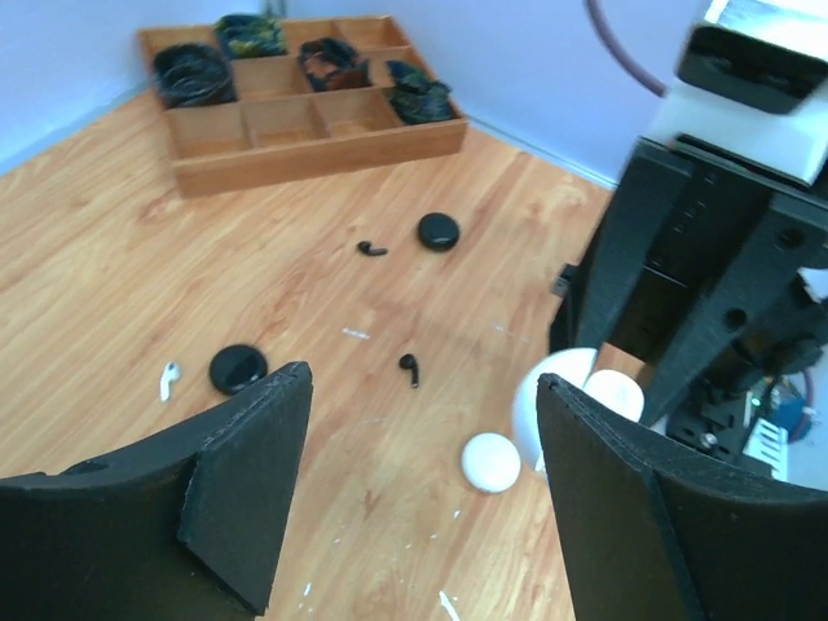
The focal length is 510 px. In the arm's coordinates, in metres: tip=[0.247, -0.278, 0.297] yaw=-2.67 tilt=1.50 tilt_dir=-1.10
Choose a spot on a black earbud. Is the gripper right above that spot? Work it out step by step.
Black earbud: pixel (406, 362)
Going straight down, the gripper lands at: (368, 559)
Gap right in the image ≈ 0.021 m
Gap up in the image ≈ 0.169 m
Image right, in the arm's axes = (cos(yaw), sin(yaw)) = (cos(-2.67), sin(-2.67)) = (-0.891, -0.454)
Image up, in the arm's axes = (-sin(yaw), cos(yaw)) = (0.454, -0.891)
Move = gap right × image right + gap up × image up = 0.021 × (-0.891, -0.454) + 0.169 × (0.454, -0.891) = (0.058, -0.160) m
New position = tip + move = (0.247, -0.278) + (0.058, -0.160) = (0.305, -0.438) m
Length of the move = √(0.058² + (-0.160)²) = 0.170 m
Lined up (within 0.02 m)? 0.170 ≥ 0.02, so no
